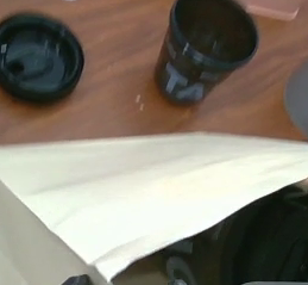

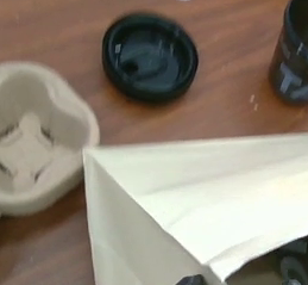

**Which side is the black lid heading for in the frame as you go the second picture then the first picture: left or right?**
Left

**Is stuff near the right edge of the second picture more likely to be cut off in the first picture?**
No

